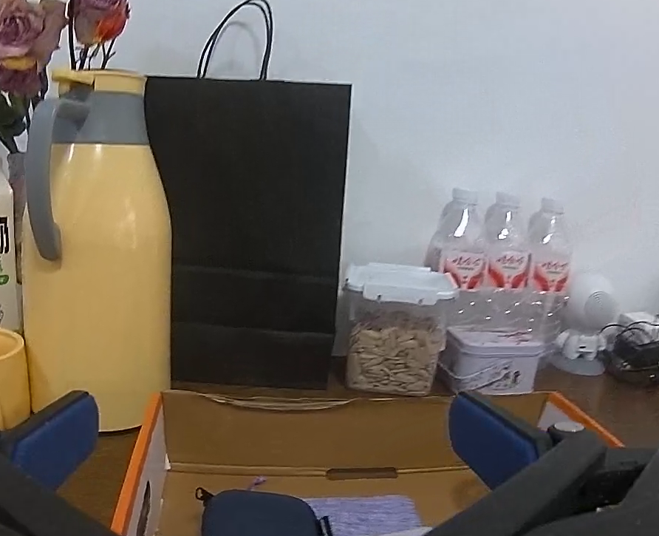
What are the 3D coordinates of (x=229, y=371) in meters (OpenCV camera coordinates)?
(-0.108, 0.113, 0.587)

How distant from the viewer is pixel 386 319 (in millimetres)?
578

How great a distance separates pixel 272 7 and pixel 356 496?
0.55 meters

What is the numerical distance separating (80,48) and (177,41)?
205 mm

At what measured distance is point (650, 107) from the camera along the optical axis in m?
0.70

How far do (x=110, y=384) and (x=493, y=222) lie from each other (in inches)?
19.57

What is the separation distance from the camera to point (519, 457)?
10.6 cm

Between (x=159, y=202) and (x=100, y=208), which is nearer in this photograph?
(x=100, y=208)

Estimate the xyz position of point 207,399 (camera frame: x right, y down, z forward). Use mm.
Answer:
(-89, 97, 393)

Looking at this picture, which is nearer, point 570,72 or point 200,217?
point 200,217

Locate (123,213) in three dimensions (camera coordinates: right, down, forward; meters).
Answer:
(-0.167, -0.045, 0.425)

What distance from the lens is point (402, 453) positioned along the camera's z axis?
1.407 ft

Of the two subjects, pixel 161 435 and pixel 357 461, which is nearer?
pixel 161 435

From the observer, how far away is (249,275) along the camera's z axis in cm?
57.3

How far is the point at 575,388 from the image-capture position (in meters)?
0.64

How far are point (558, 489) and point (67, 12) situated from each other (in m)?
0.53

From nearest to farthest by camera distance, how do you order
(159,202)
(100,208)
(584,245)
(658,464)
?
(658,464) < (100,208) < (159,202) < (584,245)

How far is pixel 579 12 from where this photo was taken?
2.168 ft

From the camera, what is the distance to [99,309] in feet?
1.39

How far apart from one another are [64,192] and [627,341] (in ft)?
2.36

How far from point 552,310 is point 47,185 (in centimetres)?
60.7

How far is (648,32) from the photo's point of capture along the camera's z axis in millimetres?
676

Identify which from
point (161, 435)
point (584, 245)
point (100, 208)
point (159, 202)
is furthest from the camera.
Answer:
point (584, 245)
